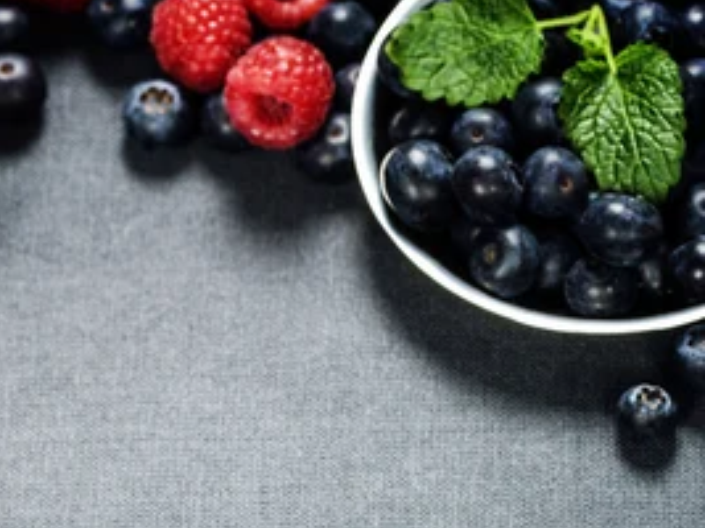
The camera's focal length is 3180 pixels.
Operator: Width of the green mint leaf at <627, 120> please. Tell me briefly.
Robot: Roughly 2.4 cm.
Operator: Let me know the length of the mint sprig at <592, 88>. Tell me briefly.
Robot: I'd say 6.1 cm.
